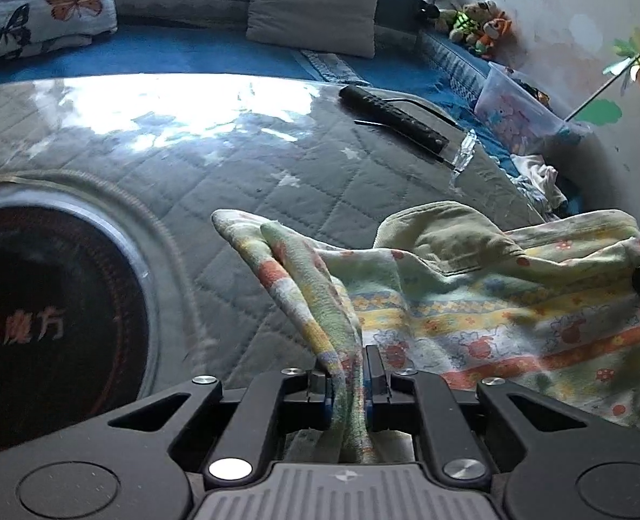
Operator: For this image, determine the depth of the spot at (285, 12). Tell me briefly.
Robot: Its depth is about 145.8 cm.
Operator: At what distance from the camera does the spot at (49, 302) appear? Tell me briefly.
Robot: Depth: 22.3 cm.
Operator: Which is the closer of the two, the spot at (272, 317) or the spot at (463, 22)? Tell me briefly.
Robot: The spot at (272, 317), I think.
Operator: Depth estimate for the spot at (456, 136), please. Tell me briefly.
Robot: 52.8 cm from the camera.
